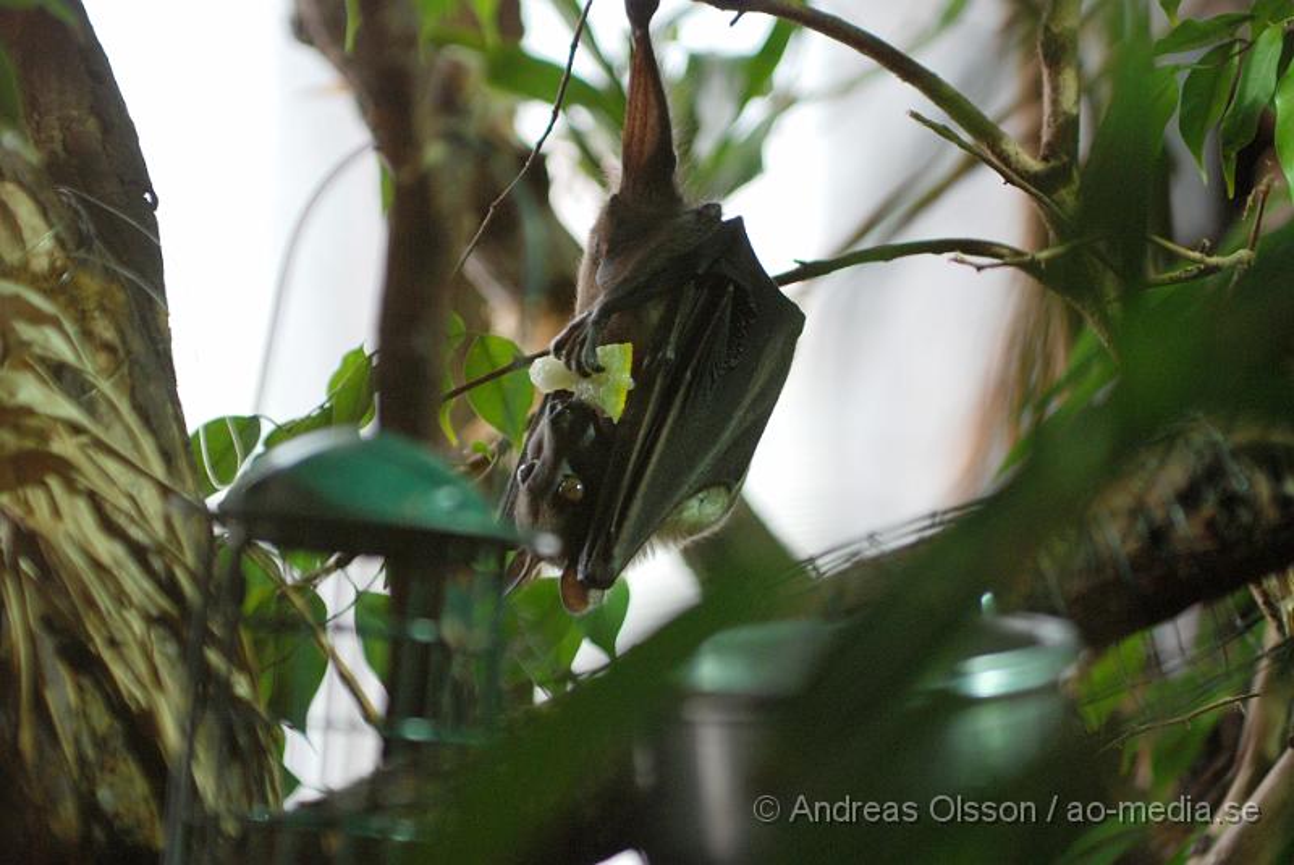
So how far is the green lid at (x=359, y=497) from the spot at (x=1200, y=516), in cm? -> Around 54.3 cm.
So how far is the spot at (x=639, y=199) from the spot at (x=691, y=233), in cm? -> Around 5.0 cm.
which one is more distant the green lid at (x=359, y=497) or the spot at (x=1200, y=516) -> The spot at (x=1200, y=516).
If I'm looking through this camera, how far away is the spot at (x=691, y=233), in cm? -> Around 139.7 cm.
